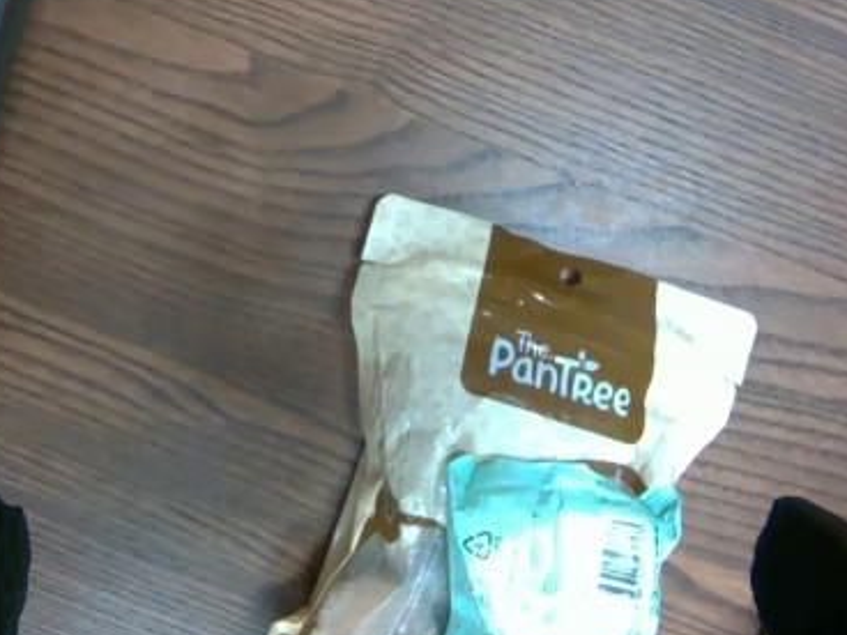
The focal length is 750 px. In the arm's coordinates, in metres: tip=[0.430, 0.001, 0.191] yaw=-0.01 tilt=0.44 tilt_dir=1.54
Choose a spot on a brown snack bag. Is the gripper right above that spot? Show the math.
Brown snack bag: pixel (539, 357)
Spot straight below the gripper: (366, 360)
Gap right in the picture ~ 0.060 m
Gap up in the picture ~ 0.003 m
Picture right, in the arm's axes = (cos(yaw), sin(yaw)) = (cos(-0.01), sin(-0.01)) = (1.000, -0.010)
Picture up, in the arm's axes = (-sin(yaw), cos(yaw)) = (0.010, 1.000)
Move = gap right * picture right + gap up * picture up = 0.060 * (1.000, -0.010) + 0.003 * (0.010, 1.000) = (0.060, 0.002) m
New position = tip + move = (0.430, 0.001) + (0.060, 0.002) = (0.490, 0.003) m
Length of the move = sqrt(0.060**2 + 0.002**2) = 0.060 m
Lined up (within 0.02 m)? 0.060 >= 0.02, so no
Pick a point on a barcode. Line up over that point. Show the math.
Barcode: pixel (627, 537)
Spot straight below the gripper: (366, 360)
Gap right in the picture ~ 0.084 m
Gap up in the picture ~ -0.052 m
Picture right, in the arm's axes = (cos(yaw), sin(yaw)) = (cos(-0.01), sin(-0.01)) = (1.000, -0.010)
Picture up, in the arm's axes = (-sin(yaw), cos(yaw)) = (0.010, 1.000)
Move = gap right * picture right + gap up * picture up = 0.084 * (1.000, -0.010) + (-0.052) * (0.010, 1.000) = (0.083, -0.053) m
New position = tip + move = (0.430, 0.001) + (0.083, -0.053) = (0.513, -0.052) m
Length of the move = sqrt(0.083**2 + (-0.053)**2) = 0.098 m
Lined up before moving (within 0.02 m)? 0.098 >= 0.02, so no
